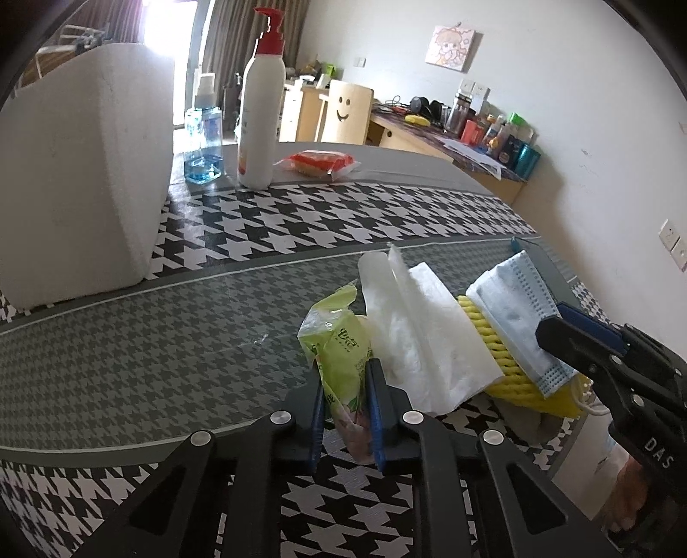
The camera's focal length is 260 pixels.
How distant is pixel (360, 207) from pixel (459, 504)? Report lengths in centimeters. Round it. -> 27 cm
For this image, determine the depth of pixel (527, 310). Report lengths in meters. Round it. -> 0.12 m
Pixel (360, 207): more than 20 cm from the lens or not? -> Yes
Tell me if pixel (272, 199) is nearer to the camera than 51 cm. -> Yes
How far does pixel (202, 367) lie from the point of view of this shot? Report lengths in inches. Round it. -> 5 in
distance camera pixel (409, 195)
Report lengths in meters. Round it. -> 0.32 m
